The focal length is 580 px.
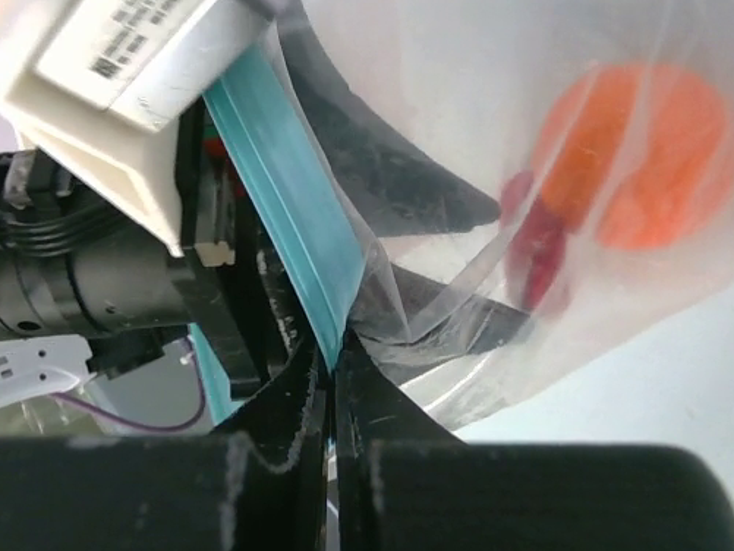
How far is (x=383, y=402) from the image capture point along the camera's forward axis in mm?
93

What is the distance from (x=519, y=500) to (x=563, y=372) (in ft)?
1.089

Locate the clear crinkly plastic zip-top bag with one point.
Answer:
(478, 56)

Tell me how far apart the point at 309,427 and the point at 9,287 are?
0.395 ft

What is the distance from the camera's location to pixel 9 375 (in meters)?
0.426

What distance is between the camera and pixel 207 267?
0.138 meters

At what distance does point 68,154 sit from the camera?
4.15 inches

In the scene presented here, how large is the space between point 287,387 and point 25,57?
71 millimetres

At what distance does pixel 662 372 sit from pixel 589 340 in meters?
0.039

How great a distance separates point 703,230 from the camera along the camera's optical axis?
0.268m

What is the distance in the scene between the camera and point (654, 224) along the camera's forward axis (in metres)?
0.281

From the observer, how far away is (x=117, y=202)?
0.380ft

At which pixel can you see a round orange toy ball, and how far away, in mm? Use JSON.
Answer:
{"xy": [639, 158], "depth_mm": 275}

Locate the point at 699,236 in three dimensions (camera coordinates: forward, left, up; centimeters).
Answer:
(27.0, -15.3, 1.8)

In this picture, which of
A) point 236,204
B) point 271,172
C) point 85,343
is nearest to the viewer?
point 271,172

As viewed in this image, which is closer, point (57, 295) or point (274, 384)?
point (274, 384)

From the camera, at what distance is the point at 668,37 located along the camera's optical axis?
9.96 inches

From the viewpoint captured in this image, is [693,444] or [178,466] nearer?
[178,466]

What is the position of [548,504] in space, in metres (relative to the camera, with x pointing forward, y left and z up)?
(0.033, -0.010, -0.013)

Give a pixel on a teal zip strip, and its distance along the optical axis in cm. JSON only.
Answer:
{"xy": [287, 188], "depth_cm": 11.9}
